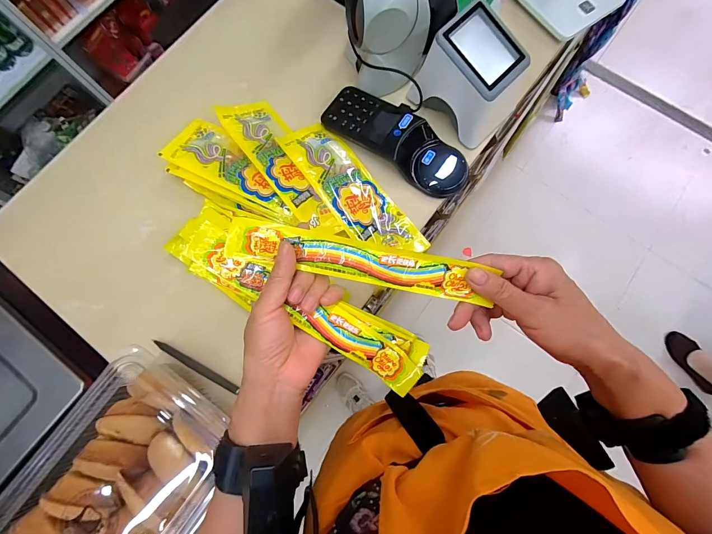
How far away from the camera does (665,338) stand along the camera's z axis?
1.217m

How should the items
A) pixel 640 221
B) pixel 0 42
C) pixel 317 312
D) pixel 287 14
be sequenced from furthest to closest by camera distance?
pixel 640 221 → pixel 0 42 → pixel 287 14 → pixel 317 312

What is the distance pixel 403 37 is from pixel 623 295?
1.355 metres

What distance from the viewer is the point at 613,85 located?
1.429 meters

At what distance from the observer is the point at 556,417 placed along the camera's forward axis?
0.283m

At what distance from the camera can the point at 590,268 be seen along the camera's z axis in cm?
132.1

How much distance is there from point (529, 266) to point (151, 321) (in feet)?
1.466

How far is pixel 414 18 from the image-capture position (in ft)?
1.287

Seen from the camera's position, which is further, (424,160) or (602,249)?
(602,249)

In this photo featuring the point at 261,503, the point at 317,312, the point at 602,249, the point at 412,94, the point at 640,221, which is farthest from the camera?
the point at 640,221

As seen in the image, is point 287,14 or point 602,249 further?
point 602,249

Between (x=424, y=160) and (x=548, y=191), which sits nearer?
(x=424, y=160)

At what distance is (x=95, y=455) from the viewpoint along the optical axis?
0.325 meters

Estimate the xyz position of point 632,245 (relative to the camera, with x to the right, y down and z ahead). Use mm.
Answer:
(1088, -85, 1265)

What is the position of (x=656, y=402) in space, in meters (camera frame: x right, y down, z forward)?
(0.220, 0.100, 0.236)

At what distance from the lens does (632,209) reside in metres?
1.507

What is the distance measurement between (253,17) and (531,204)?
1282mm

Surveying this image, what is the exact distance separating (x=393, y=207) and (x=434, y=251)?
1.073 m

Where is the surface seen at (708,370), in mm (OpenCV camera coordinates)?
(1228, 360, 1118)

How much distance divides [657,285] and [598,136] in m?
0.724

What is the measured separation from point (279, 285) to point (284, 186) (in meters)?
0.191

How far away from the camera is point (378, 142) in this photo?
1.434ft

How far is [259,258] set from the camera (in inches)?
11.18
